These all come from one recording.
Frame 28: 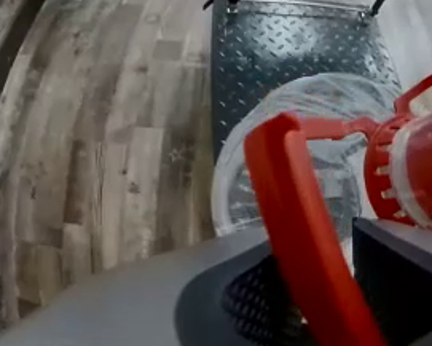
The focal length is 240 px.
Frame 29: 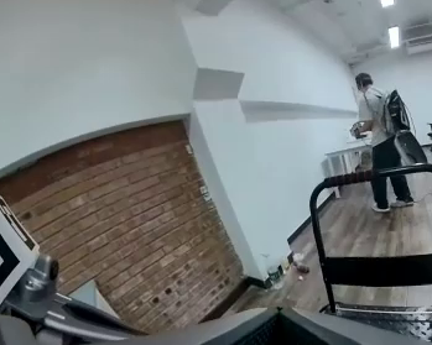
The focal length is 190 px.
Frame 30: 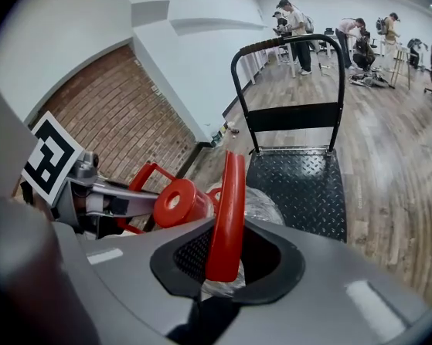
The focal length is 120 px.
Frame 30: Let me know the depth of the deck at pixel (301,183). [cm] 55.0 cm.
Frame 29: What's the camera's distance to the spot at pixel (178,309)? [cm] 103.2 cm.
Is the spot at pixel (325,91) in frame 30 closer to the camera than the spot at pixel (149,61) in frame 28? No.
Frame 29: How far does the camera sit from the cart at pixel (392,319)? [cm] 36.9 cm.
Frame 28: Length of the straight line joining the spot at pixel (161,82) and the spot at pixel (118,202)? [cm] 37.7 cm.
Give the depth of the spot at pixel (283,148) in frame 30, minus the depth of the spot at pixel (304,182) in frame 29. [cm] -140.7 cm.
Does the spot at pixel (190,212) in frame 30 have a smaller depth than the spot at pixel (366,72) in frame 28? Yes.
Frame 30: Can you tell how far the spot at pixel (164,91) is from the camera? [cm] 93.4 cm.
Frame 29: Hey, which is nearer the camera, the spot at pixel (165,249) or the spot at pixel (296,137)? The spot at pixel (165,249).
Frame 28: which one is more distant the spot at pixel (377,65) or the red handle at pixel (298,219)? The spot at pixel (377,65).
